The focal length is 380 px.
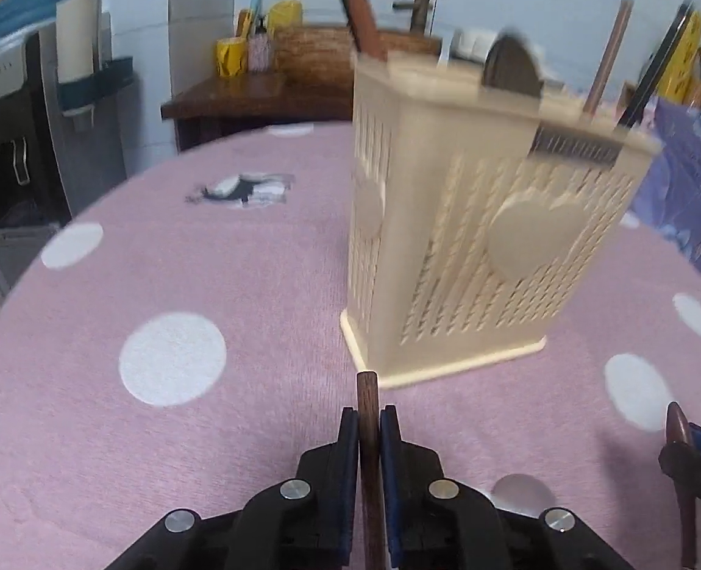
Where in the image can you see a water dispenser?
(3, 158)

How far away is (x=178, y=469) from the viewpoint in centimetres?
15.3

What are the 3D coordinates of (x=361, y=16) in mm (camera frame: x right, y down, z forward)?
(3, -107, 120)

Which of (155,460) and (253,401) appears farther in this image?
(253,401)

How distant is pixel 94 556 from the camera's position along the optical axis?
0.109 meters

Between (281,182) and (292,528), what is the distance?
350mm

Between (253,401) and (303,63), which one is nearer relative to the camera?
(253,401)

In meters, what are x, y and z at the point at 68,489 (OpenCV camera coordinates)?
(-0.150, 0.100, 0.131)

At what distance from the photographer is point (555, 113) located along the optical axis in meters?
0.105

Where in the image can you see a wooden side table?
(247, 97)

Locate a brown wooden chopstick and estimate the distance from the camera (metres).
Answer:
(373,523), 0.102 metres

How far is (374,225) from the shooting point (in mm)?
147

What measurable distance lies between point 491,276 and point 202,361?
0.163 metres

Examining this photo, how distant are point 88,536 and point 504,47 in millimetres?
304

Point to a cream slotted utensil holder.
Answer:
(481, 225)

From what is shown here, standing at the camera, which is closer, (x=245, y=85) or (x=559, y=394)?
(x=559, y=394)

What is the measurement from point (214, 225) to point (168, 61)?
0.628 meters

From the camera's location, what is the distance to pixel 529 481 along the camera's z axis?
157 mm

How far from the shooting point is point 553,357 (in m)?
0.222

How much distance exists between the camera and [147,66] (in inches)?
25.41

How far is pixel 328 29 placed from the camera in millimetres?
593
